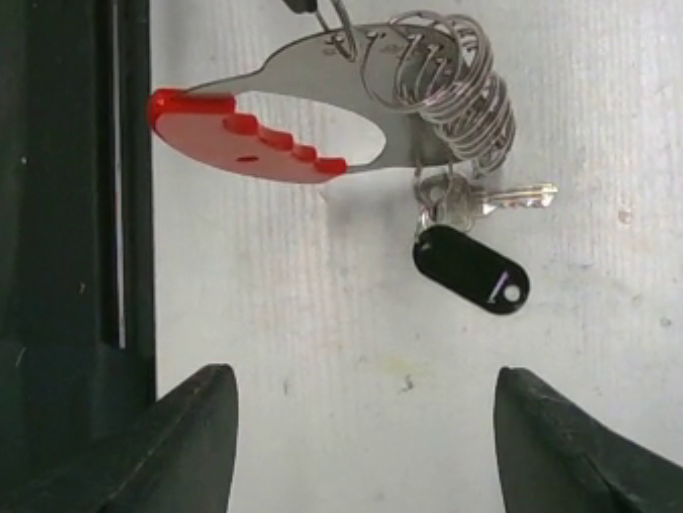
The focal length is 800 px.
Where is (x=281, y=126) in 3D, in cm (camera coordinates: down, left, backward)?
(-5.4, 2.4, -33.6)

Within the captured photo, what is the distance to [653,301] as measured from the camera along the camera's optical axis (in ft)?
0.98

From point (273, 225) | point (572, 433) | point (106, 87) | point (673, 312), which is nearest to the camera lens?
point (572, 433)

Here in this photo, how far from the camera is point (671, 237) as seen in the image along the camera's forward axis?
0.977ft

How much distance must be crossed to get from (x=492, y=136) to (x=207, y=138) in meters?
0.09

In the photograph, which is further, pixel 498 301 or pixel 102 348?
pixel 102 348

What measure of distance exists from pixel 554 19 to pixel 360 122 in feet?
0.28

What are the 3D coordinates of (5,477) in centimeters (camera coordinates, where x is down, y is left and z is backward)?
(9.7, 14.6, -34.8)

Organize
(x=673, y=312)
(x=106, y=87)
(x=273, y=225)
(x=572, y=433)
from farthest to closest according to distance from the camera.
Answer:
(x=106, y=87), (x=273, y=225), (x=673, y=312), (x=572, y=433)

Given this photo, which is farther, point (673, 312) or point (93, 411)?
point (93, 411)

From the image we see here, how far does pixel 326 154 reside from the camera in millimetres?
330

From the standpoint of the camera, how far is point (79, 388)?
34.7cm

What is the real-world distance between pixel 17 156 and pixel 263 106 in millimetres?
115

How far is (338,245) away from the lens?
326mm

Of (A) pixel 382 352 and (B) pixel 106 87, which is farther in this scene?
(B) pixel 106 87

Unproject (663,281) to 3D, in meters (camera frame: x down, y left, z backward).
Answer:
(0.010, -0.123, -0.297)

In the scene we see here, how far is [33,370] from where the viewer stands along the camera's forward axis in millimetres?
351

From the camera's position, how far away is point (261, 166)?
25.4cm

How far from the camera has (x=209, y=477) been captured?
128 mm

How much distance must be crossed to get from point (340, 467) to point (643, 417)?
0.12 m

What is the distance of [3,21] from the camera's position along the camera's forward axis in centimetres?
36.8

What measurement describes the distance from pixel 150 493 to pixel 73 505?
0.01m

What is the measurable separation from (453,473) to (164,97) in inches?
7.37
